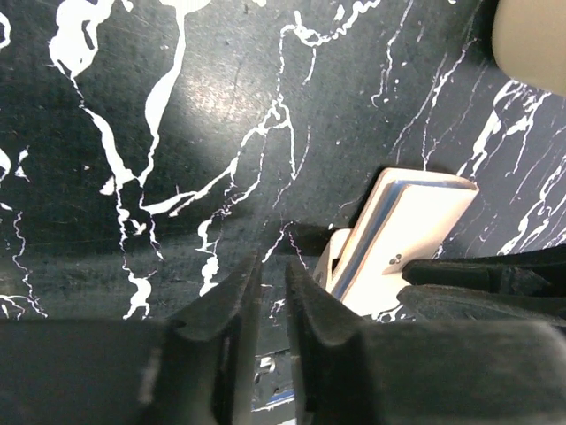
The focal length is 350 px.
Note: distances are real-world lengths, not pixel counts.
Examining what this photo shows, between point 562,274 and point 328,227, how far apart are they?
13.0cm

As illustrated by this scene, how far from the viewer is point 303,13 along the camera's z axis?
121mm

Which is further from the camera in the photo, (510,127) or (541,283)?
(510,127)

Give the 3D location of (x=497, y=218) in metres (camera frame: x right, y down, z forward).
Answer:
(0.187, 0.003, 0.291)

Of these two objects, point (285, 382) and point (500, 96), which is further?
point (285, 382)

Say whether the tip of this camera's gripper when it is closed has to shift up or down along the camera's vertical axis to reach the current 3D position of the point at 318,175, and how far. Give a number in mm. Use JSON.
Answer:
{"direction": "up", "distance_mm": 38}

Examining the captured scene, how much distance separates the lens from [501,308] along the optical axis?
0.576ft

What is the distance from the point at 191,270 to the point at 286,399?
0.674ft

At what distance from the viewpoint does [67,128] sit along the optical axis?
10.9cm

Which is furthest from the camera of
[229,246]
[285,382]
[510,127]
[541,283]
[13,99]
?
[285,382]

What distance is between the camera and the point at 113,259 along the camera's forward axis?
0.145 metres

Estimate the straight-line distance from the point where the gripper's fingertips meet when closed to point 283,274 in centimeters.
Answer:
5.7

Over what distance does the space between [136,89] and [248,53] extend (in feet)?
0.130

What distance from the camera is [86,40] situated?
0.098 metres

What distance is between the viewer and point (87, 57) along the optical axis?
3.95 inches

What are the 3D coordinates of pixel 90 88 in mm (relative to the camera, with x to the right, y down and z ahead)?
(-57, -39, 105)

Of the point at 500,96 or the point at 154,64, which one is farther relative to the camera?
the point at 500,96

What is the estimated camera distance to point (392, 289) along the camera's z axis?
23.7cm

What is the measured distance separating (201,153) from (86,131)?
0.040 metres

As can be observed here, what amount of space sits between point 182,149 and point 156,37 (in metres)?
0.039

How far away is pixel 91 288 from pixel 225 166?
7.8 cm

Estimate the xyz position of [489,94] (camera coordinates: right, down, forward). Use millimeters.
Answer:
(119, -67, 191)

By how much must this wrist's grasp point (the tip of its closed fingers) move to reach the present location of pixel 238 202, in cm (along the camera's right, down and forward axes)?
(-1.5, -2.5, 0.8)

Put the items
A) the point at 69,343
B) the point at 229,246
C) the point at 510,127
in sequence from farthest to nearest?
1. the point at 510,127
2. the point at 229,246
3. the point at 69,343

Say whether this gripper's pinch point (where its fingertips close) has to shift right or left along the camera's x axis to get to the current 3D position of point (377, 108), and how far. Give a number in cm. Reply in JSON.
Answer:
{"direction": "right", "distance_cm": 4.9}

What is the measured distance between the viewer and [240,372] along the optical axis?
68mm

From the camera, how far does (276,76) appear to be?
130 millimetres
